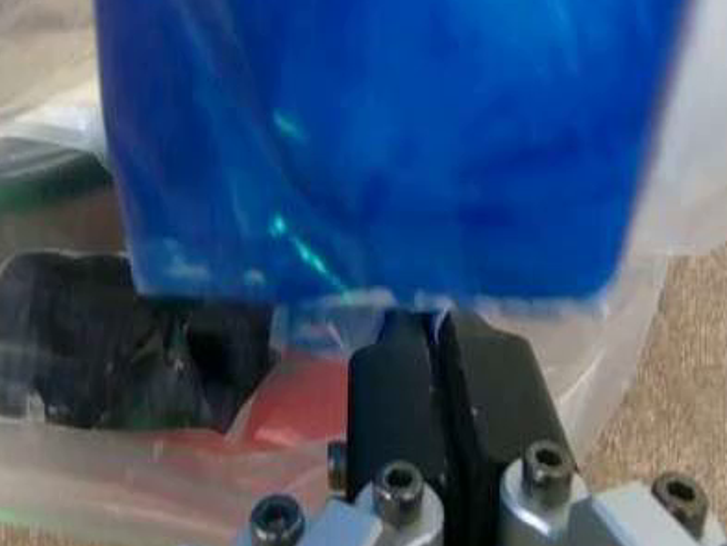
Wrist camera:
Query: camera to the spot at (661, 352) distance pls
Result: It's 369 millimeters away.
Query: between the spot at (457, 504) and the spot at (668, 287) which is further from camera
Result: That's the spot at (668, 287).
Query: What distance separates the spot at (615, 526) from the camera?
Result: It's roughly 74 millimeters from the lens.
